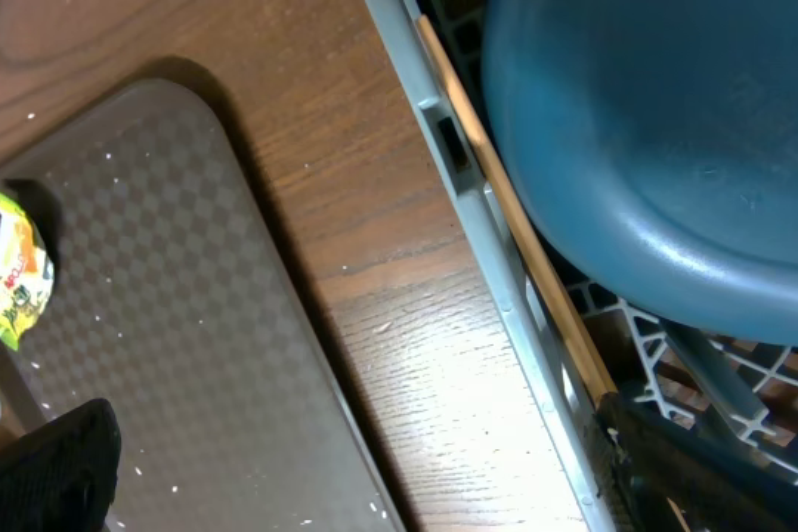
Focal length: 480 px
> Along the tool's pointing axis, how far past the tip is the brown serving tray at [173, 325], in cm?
~21.4 centimeters
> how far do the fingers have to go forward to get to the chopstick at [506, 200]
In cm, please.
~9.1 centimeters
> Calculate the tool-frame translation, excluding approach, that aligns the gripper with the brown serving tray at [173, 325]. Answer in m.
left by 0.122 meters; down by 0.107 meters
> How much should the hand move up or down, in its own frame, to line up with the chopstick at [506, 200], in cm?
up by 2.1 centimeters
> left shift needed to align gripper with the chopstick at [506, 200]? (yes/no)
no
